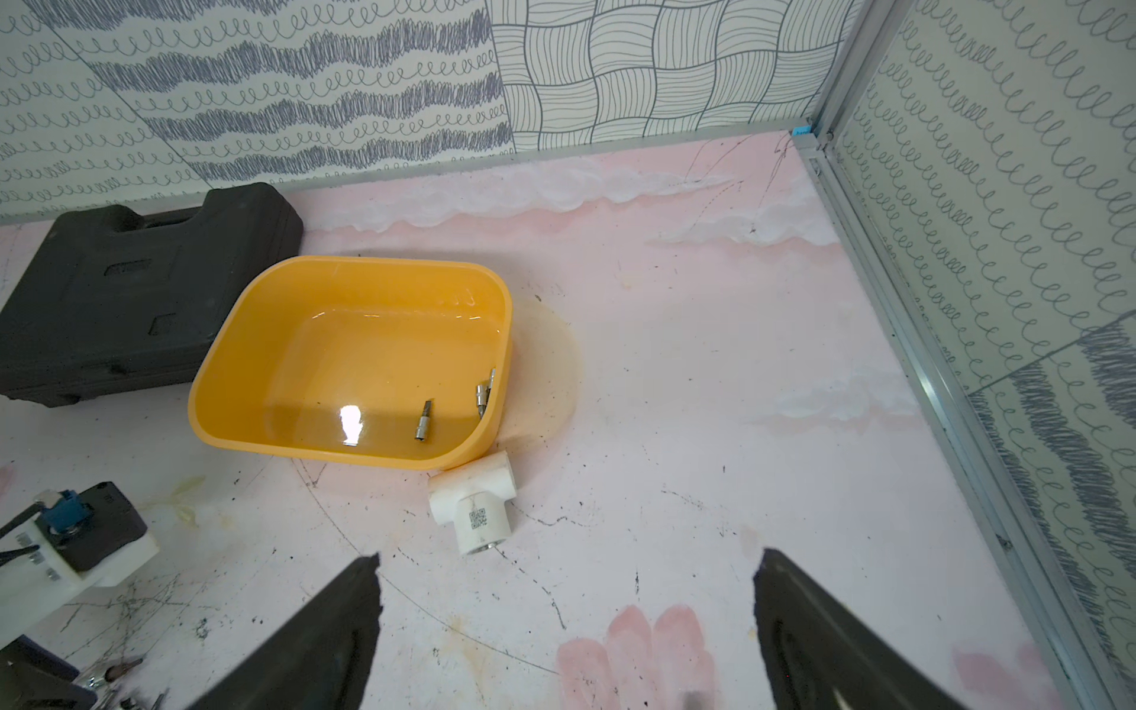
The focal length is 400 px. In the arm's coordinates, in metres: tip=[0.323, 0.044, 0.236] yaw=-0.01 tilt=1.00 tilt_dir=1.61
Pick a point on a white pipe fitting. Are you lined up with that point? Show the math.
White pipe fitting: pixel (471, 491)
Going straight down, the gripper lands at: (585, 591)
Gap right in the picture ≈ -0.081 m
Gap up in the picture ≈ 0.056 m
Picture right, in the arm's axes = (cos(yaw), sin(yaw)) = (cos(-0.01), sin(-0.01)) = (1.000, -0.010)
Picture up, in the arm's axes = (-sin(yaw), cos(yaw)) = (0.010, 1.000)
Move = gap right * picture right + gap up * picture up = -0.081 * (1.000, -0.010) + 0.056 * (0.010, 1.000) = (-0.080, 0.057) m
New position = tip + move = (0.323, 0.044) + (-0.080, 0.057) = (0.243, 0.101) m
Length of the move = sqrt((-0.080)^2 + 0.057^2) = 0.098 m
Lined up (within 0.02 m)? 0.098 >= 0.02, so no
